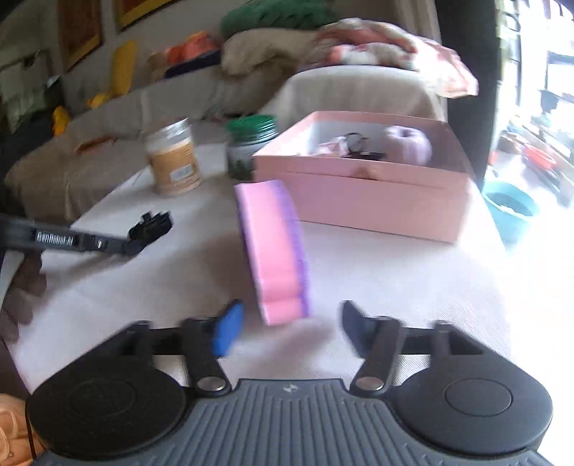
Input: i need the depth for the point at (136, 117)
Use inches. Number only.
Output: 49.0
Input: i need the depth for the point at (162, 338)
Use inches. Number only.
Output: 3.2
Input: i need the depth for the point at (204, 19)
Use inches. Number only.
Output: 39.5
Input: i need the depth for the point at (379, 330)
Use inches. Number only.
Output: 3.4
